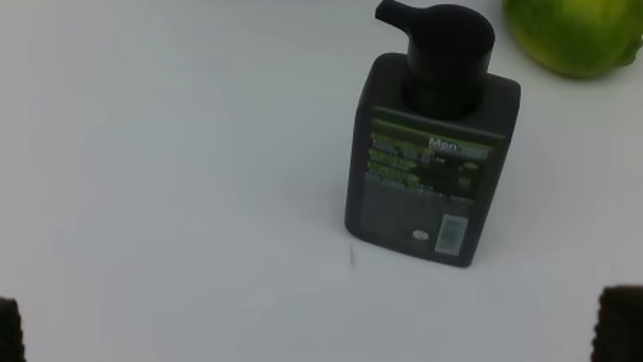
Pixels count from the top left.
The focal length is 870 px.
**Question:** If the green citrus seen at (577, 12) were slid straight toward the dark bottle seen at (437, 119), would it move left or right across the image?
**Answer:** left

**Question:** If a spotlight crossed the photo starting at the left edge, would it light the green citrus seen at (577, 12) after or before lighting the centre?
**Answer:** after

**Question:** For the dark bottle seen at (437, 119) to come early in a sideways sweep across the picture, which side should the sweep start on, left or right?
**Answer:** right

**Question:** If the photo were flipped upside down, which of the green citrus seen at (577, 12) or the dark bottle seen at (437, 119) would end up nearer the top edge?
**Answer:** the dark bottle

